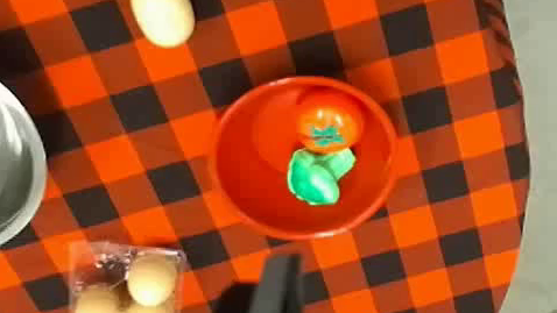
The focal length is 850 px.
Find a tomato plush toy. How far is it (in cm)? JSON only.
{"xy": [331, 116], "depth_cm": 73.1}
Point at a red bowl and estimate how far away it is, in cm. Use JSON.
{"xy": [254, 146], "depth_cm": 75.8}
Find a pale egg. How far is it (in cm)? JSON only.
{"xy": [98, 303], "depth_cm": 80.4}
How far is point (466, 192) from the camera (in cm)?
81.3
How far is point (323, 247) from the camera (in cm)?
83.2
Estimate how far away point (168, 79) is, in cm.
73.2
